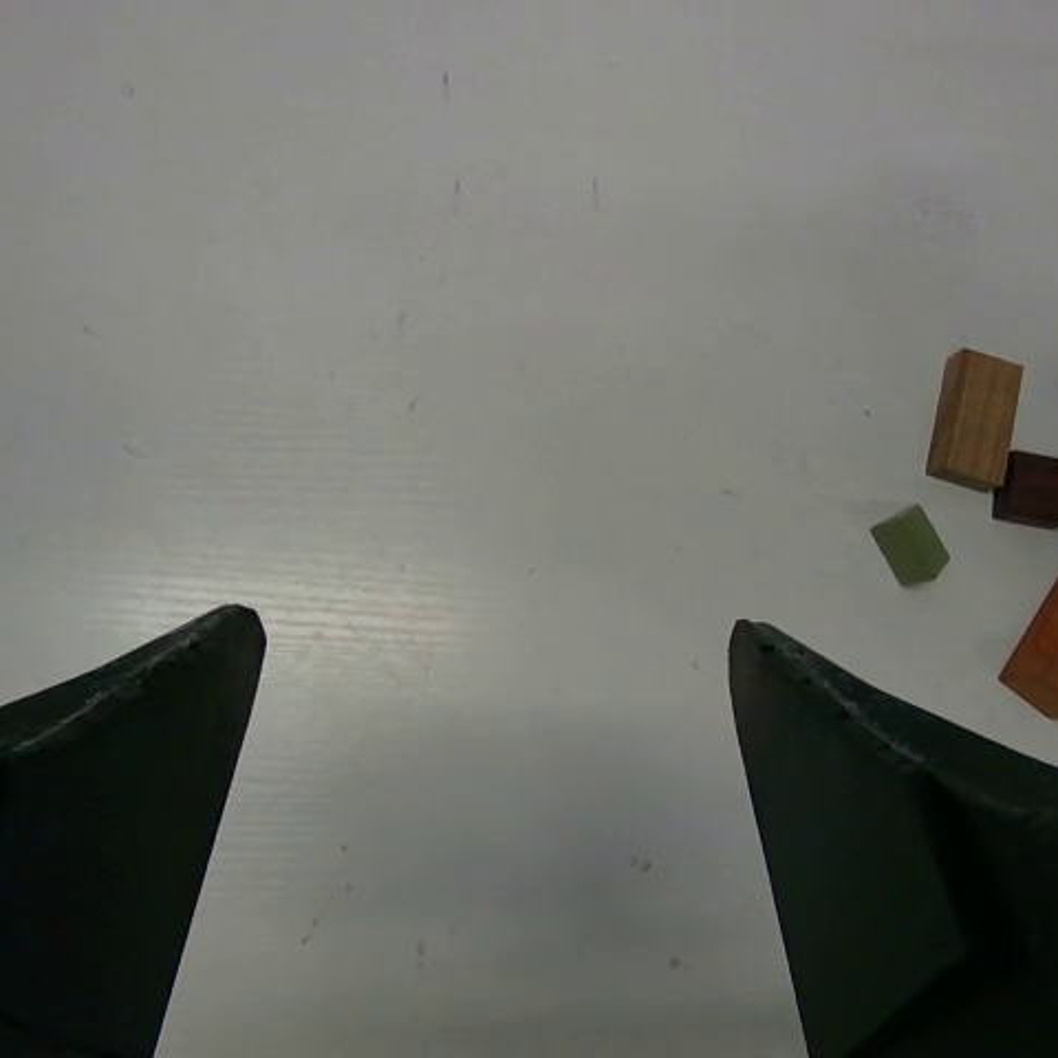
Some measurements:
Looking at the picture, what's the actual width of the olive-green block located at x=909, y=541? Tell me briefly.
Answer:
Around 1.0 inches, I'd say.
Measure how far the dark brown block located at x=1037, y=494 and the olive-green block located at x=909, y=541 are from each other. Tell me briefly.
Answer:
Estimated: 2.5 inches.
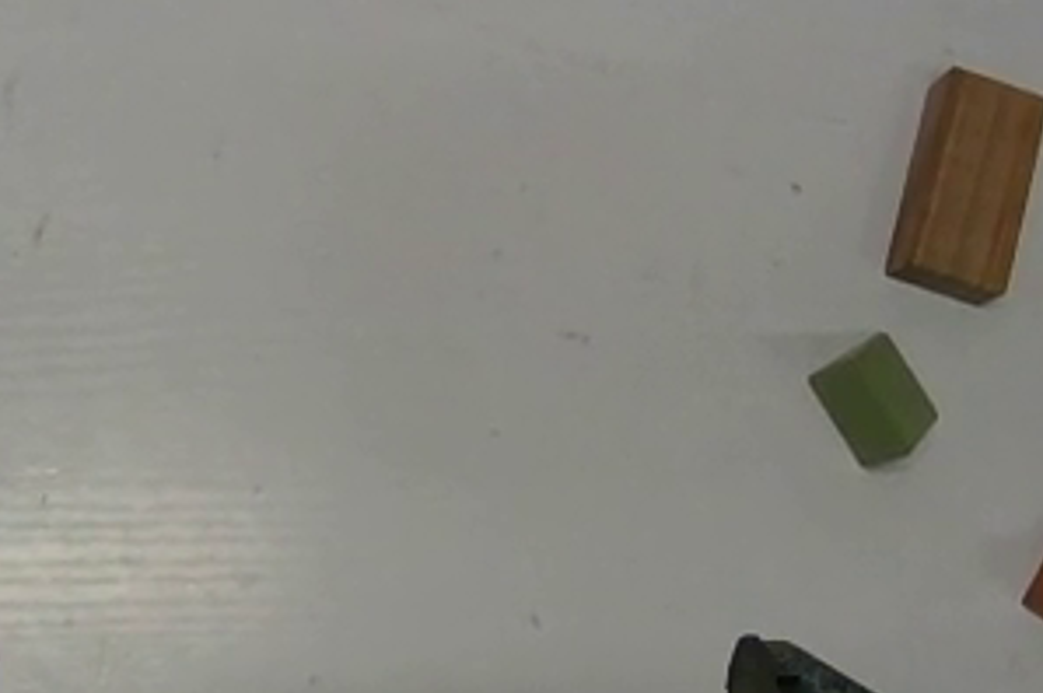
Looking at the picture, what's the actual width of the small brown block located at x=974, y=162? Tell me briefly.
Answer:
Around 1.3 inches, I'd say.
